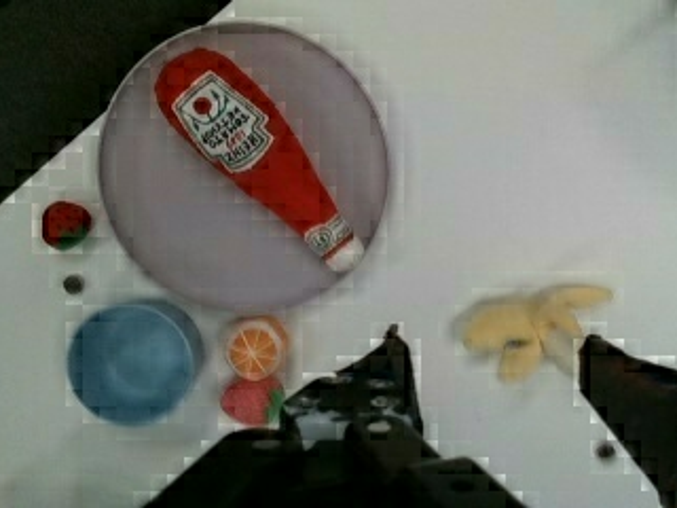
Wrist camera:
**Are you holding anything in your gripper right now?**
No, my gripper is open and doesn't appear to be holding anything.

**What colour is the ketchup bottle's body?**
The ketchup bottle's body is red.

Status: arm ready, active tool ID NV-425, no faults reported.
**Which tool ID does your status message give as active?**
The active tool ID is NV-425.

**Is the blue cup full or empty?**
It looks empty.

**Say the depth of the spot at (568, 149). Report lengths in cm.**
57 cm

